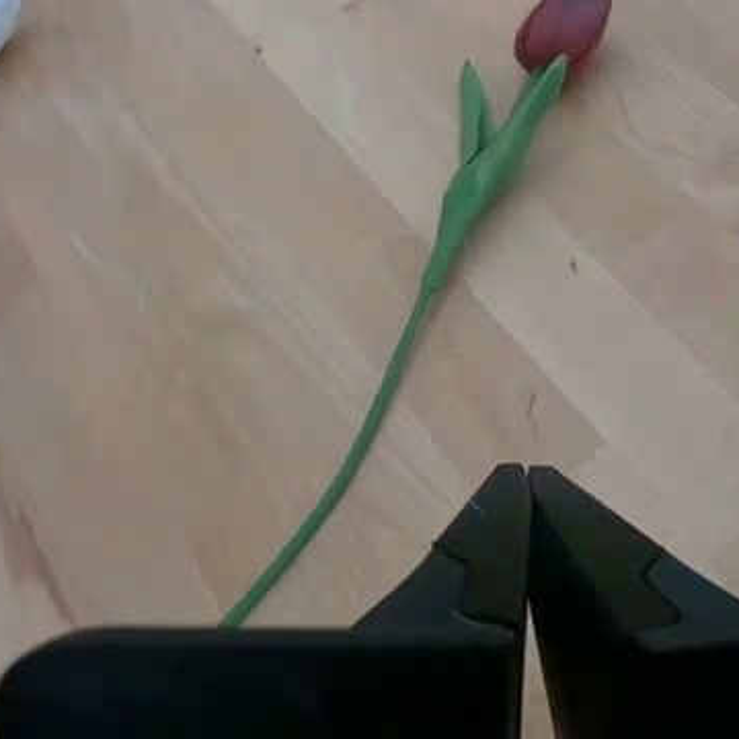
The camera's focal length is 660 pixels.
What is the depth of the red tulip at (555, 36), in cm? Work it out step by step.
Physical span ≈ 3.5 cm
Edge pixels: (516, 36), (600, 36)
Apparent span = 600 - 516 = 84 px
Distance from the camera = focal length · physical span / apparent span = 660 · 3.5 / 84 = 27.5 cm
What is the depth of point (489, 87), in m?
0.30
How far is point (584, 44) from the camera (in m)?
0.27
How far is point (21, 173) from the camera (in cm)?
31.2
